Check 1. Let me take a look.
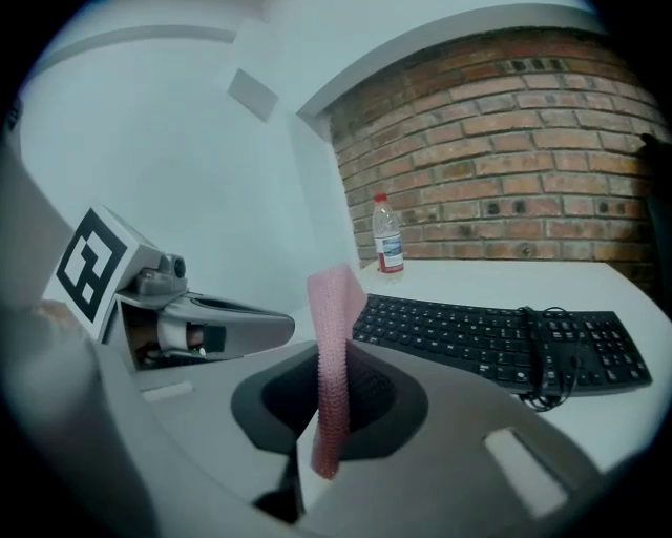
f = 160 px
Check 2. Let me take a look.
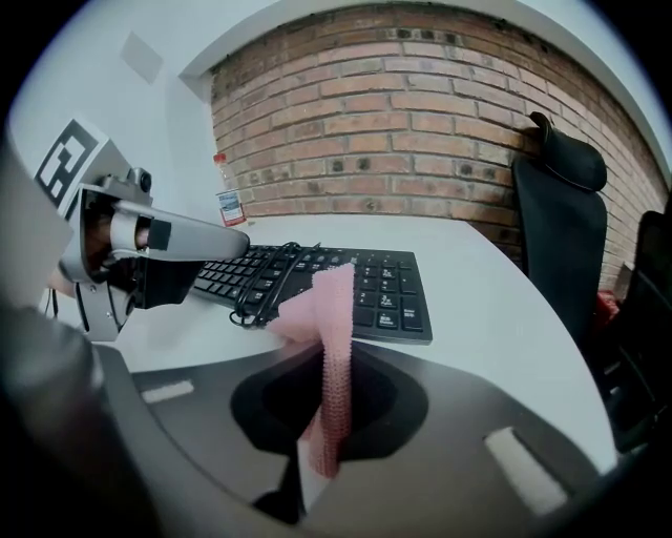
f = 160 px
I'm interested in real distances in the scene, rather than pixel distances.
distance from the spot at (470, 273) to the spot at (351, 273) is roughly 200 mm
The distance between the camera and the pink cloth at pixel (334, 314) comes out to 90 mm.
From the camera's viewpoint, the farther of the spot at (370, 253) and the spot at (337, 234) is the spot at (337, 234).
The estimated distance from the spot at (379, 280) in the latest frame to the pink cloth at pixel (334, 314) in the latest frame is 80 mm.
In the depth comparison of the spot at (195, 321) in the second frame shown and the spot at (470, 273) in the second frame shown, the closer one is the spot at (195, 321) in the second frame shown.
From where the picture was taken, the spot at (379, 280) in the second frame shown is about 156 mm away.
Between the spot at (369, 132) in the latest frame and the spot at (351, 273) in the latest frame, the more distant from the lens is the spot at (369, 132) in the latest frame.
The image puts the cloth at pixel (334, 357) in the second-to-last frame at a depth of 79 mm.
